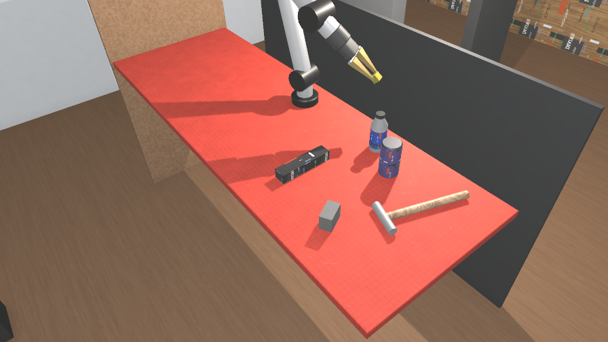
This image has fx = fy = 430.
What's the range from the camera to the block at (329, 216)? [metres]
1.18
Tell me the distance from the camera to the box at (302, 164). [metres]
1.37
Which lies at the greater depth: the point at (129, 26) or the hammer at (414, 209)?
point at (129, 26)
